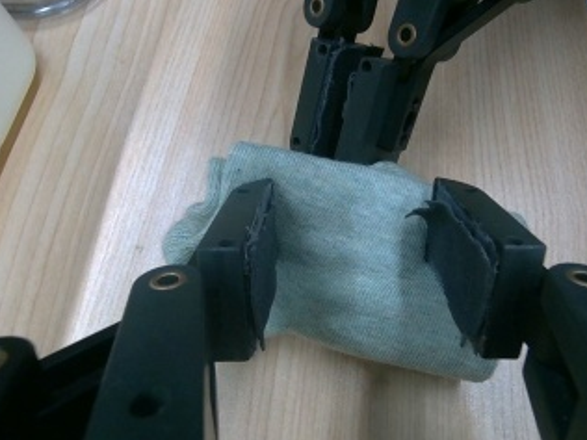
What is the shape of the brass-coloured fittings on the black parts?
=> The brass-coloured fittings are round and ring-shaped.
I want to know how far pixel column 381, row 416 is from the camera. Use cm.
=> 10.7
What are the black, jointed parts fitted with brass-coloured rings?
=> They are parts of robotic grippers.
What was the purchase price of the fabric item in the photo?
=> The photo cannot show that.
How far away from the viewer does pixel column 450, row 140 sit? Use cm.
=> 13.6
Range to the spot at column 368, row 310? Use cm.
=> 9.8
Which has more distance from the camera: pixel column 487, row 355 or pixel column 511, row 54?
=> pixel column 511, row 54
